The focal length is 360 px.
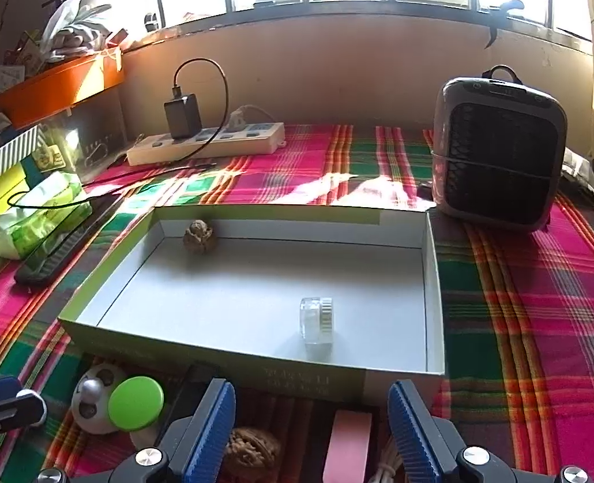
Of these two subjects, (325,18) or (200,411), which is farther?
(325,18)

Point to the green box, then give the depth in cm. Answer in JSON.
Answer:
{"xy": [287, 375], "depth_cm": 16.7}

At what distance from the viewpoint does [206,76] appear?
601mm

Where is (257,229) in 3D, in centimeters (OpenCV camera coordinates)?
(-3.3, -1.1, 30.0)

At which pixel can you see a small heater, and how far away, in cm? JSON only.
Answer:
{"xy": [497, 158], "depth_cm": 25.3}

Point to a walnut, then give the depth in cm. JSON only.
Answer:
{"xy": [252, 453], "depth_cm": 13.4}

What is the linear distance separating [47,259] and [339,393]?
352mm

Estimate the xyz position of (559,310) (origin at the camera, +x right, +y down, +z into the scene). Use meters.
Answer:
(0.194, 0.043, 0.207)

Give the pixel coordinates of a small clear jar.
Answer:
(316,319)

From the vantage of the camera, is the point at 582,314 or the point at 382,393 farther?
the point at 582,314

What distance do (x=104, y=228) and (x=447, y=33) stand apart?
0.571 metres

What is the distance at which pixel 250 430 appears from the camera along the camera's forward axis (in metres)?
0.147

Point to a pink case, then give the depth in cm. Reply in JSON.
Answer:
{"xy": [346, 458], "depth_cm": 12.9}

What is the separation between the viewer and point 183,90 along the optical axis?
62.1 cm

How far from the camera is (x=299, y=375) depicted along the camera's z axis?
0.165 meters

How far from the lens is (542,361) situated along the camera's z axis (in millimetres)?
175

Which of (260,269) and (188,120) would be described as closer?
(260,269)

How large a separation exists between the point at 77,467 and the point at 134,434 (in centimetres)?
4.7

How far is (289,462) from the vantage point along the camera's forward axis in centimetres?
15.0

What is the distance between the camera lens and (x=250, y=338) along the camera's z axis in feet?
0.713

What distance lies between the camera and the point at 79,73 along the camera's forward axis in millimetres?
468

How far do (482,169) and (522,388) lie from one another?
0.178 meters
